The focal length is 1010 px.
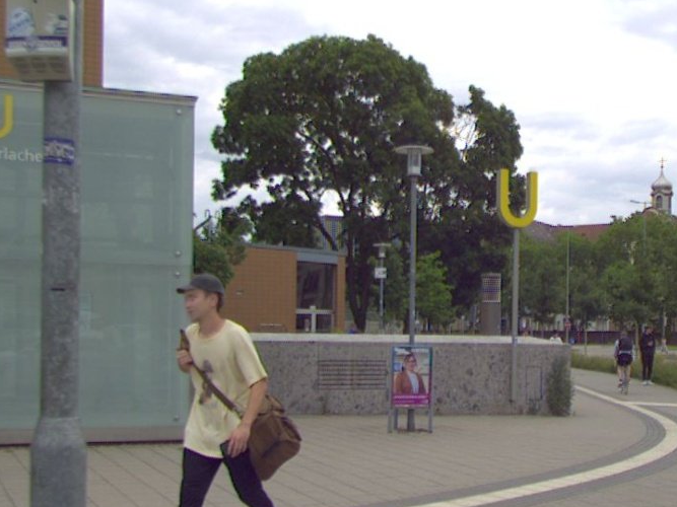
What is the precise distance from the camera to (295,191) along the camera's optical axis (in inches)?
2924

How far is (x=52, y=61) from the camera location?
3.02 m

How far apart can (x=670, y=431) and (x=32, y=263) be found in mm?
9806

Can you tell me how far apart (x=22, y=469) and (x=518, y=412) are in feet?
34.7

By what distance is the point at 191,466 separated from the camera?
19.3 feet

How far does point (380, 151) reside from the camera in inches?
2380

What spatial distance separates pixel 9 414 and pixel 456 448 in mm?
5352

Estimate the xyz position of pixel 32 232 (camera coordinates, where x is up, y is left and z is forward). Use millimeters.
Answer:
(206, 3569, 12412)

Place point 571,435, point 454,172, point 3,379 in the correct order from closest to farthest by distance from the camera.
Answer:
point 3,379 → point 571,435 → point 454,172

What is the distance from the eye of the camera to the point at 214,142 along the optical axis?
70149 millimetres

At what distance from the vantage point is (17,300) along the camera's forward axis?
40.4 ft

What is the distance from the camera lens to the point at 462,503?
8.57 meters

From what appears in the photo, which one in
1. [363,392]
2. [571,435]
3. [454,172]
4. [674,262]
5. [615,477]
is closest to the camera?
[615,477]

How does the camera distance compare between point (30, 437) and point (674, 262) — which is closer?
point (30, 437)

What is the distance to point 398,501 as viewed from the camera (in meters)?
8.63

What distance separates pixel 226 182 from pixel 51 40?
63.9 metres

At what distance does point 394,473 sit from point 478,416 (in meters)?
7.57

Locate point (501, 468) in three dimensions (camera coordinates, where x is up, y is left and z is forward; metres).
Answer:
(-2.23, -1.77, 10.59)

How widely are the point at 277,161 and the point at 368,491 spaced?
209ft

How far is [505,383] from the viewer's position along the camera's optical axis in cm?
1835

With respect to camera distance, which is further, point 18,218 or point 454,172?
point 454,172

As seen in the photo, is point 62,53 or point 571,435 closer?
point 62,53

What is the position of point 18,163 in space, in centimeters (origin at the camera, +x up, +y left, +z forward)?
(99, 372, 1245)
